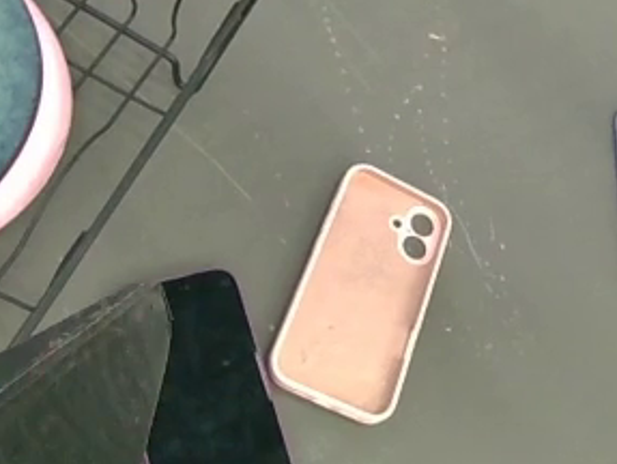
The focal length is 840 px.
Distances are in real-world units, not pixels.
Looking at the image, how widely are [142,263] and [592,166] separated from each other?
1.099 feet

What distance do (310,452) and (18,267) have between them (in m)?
0.18

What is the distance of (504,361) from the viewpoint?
0.52 metres

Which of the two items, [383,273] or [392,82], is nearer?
[383,273]

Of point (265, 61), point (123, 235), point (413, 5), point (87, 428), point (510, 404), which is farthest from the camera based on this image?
point (413, 5)

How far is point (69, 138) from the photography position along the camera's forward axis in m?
0.48

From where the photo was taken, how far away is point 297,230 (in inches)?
19.95

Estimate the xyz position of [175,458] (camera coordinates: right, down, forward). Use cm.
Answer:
(-6.5, 11.2, 43.2)

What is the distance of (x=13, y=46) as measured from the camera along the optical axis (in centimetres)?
42.8

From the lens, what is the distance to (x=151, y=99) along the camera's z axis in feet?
1.67

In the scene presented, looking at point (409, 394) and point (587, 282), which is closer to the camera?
point (409, 394)

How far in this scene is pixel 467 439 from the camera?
1.605 feet

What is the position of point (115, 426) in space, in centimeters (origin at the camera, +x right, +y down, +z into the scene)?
(-2.8, 2.9, 13.0)

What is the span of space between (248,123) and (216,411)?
178 mm

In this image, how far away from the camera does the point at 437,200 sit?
21.27 inches

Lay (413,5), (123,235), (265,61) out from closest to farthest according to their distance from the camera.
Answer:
(123,235)
(265,61)
(413,5)

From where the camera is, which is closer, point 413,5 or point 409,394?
point 409,394

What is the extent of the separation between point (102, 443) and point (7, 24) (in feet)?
1.16

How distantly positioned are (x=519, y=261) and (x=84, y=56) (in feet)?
0.98

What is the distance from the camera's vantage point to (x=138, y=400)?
0.14m

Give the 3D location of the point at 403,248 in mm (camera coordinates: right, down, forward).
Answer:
(60, 10, 524)

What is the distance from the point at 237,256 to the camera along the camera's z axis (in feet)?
1.60

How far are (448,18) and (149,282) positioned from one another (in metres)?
0.30
